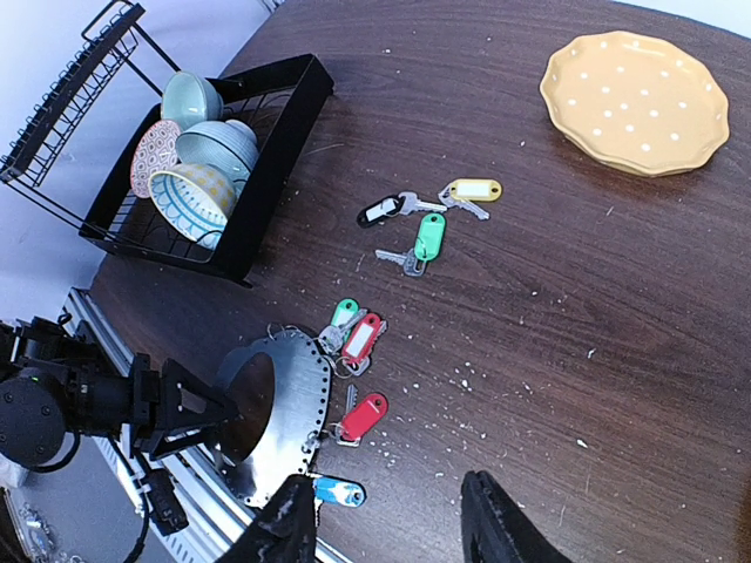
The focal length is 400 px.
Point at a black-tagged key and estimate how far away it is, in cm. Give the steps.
Pixel: (378, 211)
Edges: (358, 222), (403, 199)
Size in pixels = sqrt((403 - 358)**2 + (222 - 199)**2) = 51 px
Physical size ~ 5.0 cm
Distance from the camera = focal length * physical size / size in pixels = 400 * 5.0 / 51 = 39.2 cm
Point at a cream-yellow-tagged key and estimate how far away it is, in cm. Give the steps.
Pixel: (475, 189)
Edges: (451, 190), (501, 190)
Size in pixels = 501 - 451 = 50 px
Physical size ~ 4.7 cm
Distance from the camera = focal length * physical size / size in pixels = 400 * 4.7 / 50 = 37.6 cm
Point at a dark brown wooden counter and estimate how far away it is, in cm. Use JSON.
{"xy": [587, 330], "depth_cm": 27.9}
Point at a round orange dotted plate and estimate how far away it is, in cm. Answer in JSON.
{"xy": [640, 99], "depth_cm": 31.0}
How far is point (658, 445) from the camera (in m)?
0.23
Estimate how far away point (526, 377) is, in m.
0.29
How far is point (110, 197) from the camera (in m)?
0.57
